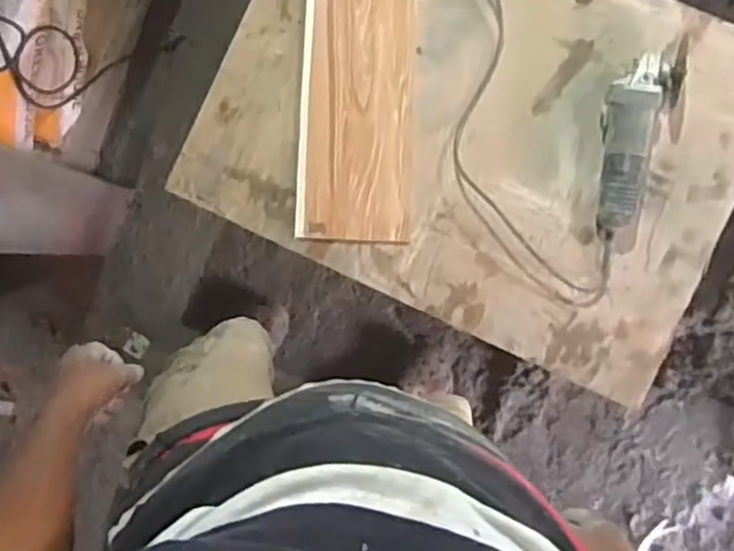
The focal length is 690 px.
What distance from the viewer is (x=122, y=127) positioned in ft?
4.86

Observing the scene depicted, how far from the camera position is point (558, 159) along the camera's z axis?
110.9 centimetres

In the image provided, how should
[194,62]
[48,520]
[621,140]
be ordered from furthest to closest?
[194,62]
[621,140]
[48,520]

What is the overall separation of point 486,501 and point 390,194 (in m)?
0.74

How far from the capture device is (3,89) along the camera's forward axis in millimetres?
1209

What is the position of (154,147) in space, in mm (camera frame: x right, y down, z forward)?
(-479, -288, 1482)

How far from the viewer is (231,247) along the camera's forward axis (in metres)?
1.50

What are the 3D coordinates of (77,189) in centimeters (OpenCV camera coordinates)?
(-52.7, -15.6, 118.4)

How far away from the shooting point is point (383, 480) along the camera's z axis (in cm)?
36.4

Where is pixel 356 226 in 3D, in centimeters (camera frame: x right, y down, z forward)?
(-2.1, -8.0, 107.8)

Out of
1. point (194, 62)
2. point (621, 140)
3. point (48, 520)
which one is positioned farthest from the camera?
point (194, 62)

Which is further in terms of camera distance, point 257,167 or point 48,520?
point 257,167

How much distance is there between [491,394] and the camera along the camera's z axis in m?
1.51

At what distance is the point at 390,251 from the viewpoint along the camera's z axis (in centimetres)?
108.7

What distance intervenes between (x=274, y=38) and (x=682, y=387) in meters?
1.09

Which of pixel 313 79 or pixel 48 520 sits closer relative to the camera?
pixel 48 520

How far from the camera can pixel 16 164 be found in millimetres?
887

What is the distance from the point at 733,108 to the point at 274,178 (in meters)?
0.71

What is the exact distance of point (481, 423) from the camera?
150.5cm

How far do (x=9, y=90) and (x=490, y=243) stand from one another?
928mm

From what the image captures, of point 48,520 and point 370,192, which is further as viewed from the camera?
point 370,192

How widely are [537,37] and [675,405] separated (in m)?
0.85

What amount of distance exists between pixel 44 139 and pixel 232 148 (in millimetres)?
562
